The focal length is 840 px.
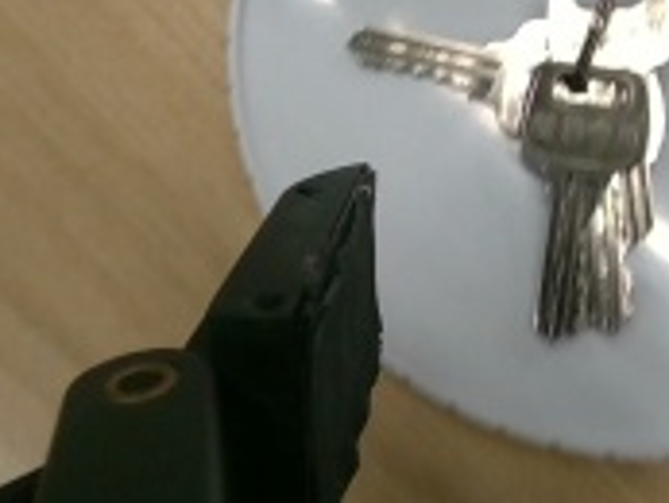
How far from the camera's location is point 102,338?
0.190m

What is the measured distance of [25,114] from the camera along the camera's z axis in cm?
20.0

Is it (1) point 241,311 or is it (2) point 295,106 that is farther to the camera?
(2) point 295,106

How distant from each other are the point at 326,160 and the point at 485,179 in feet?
0.105

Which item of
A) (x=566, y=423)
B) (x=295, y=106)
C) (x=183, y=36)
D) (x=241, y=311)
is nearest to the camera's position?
(x=241, y=311)

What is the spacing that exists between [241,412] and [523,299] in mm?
93

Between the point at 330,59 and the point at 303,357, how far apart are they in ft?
0.366

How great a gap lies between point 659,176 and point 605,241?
0.056 ft

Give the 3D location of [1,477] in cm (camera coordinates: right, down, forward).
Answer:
(-6.6, 4.6, 19.1)

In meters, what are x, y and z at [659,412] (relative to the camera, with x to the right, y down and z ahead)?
(0.059, 0.030, 0.148)

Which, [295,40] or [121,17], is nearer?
[295,40]

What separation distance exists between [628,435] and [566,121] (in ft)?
0.199

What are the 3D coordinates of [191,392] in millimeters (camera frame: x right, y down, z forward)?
(-11, 11, 71)

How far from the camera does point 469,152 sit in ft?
0.541

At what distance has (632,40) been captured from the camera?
0.525 ft

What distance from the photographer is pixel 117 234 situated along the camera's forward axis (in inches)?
7.54

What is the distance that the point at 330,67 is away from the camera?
0.173 m

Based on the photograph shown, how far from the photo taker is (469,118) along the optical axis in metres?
0.166

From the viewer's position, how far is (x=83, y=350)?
0.190 meters

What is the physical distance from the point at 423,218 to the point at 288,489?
0.094m

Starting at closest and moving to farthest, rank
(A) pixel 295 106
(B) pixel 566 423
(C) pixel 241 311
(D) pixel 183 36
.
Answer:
1. (C) pixel 241 311
2. (B) pixel 566 423
3. (A) pixel 295 106
4. (D) pixel 183 36

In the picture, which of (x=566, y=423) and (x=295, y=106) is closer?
(x=566, y=423)

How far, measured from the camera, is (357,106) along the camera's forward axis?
0.171 meters
